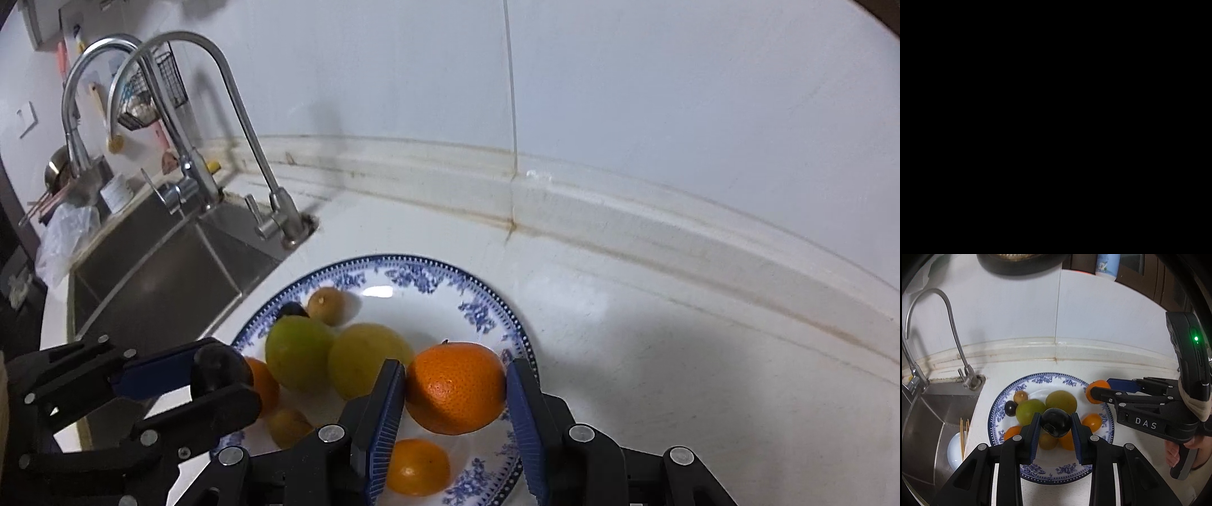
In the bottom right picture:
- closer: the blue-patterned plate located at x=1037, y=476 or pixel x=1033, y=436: pixel x=1033, y=436
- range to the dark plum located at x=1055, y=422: 4.2 in
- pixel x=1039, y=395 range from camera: 9.2 in
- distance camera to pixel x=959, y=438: 10.1 in
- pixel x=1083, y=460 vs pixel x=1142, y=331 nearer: pixel x=1083, y=460
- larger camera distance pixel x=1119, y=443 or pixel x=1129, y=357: pixel x=1129, y=357
